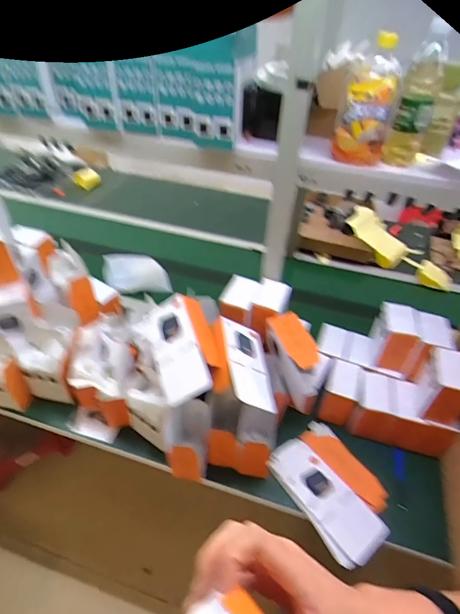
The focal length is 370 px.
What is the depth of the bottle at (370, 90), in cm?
65.4
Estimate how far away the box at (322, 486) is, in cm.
74.6
